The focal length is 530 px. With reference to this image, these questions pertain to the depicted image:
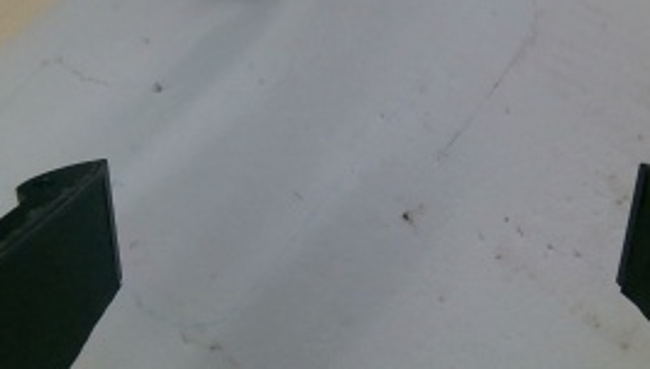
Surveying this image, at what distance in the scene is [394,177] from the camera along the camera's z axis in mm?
282

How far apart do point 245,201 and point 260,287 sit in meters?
0.04

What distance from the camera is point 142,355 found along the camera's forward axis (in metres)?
0.25

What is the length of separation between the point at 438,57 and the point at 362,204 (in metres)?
0.10

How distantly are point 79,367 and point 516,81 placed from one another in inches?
10.70

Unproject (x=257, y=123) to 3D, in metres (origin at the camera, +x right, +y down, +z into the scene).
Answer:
(-0.037, -0.034, 0.289)

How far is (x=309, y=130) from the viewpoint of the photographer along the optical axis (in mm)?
289

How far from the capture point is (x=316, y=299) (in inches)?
10.31

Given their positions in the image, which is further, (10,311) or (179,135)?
(179,135)

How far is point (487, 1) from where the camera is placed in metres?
0.32

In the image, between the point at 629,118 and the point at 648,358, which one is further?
the point at 629,118

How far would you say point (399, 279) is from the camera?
0.27 metres

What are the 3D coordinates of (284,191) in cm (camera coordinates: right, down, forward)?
(-2.1, 0.3, 27.8)

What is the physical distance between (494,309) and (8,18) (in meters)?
0.33

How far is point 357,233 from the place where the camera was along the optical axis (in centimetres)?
27.2

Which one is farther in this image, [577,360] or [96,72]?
[96,72]

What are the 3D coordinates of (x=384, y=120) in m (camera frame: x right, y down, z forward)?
(0.033, -0.035, 0.292)

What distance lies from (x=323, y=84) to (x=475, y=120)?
8.7 centimetres

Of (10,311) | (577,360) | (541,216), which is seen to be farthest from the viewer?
(541,216)

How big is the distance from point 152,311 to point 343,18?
19.4cm

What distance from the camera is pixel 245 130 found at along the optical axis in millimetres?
288

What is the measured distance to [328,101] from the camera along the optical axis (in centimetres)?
29.5

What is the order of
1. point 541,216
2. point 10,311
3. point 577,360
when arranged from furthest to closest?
point 541,216 → point 577,360 → point 10,311
